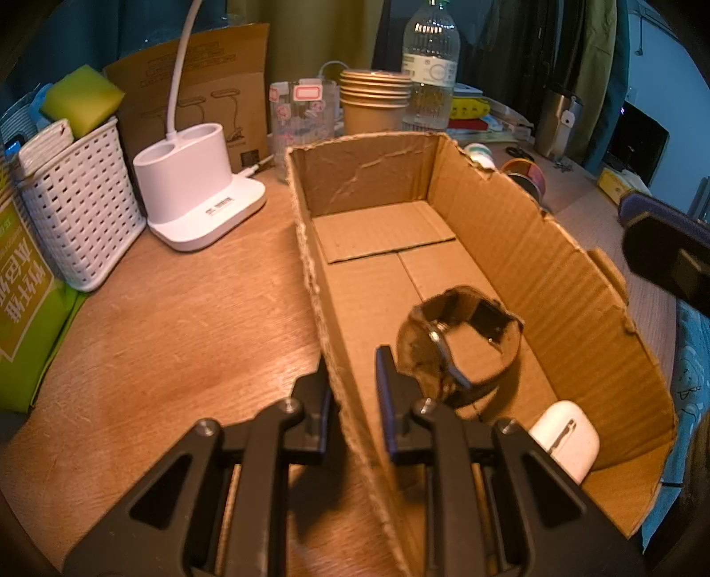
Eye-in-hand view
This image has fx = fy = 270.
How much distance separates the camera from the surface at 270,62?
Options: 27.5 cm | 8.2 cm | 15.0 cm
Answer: 27.5 cm
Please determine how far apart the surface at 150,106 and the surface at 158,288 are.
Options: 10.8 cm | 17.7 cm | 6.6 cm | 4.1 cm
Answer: 17.7 cm
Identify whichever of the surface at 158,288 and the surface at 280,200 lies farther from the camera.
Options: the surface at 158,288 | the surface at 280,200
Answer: the surface at 280,200
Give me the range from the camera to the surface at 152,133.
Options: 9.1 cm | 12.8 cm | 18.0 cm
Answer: 18.0 cm
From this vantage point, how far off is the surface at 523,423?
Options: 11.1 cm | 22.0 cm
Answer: 11.1 cm
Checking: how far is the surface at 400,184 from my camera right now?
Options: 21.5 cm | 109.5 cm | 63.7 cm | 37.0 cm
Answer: 21.5 cm
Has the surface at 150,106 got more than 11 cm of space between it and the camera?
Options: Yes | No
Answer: Yes
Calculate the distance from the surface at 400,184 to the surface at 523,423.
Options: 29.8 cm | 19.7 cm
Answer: 19.7 cm
